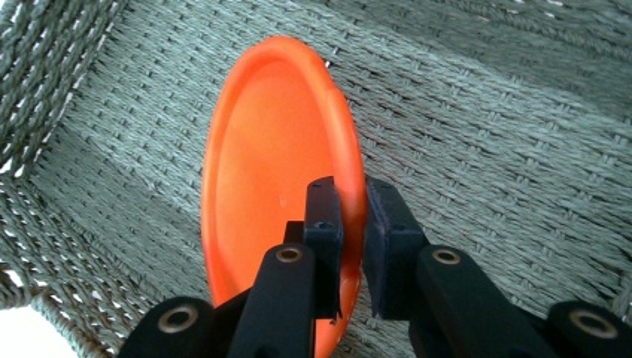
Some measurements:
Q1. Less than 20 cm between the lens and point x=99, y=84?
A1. no

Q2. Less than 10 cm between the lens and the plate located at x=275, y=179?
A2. no

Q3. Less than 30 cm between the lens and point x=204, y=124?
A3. yes

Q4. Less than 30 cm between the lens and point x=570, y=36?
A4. yes

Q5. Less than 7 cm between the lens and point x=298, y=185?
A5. no

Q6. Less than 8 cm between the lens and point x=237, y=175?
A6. no

